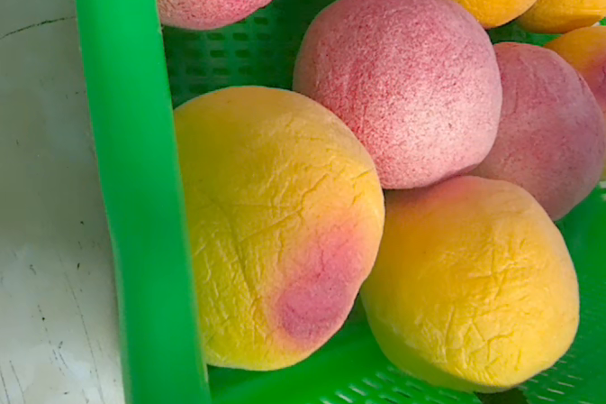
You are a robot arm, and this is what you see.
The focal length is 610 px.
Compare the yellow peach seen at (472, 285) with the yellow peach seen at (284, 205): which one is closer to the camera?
the yellow peach seen at (284, 205)
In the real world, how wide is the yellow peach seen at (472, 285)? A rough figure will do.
69 millimeters
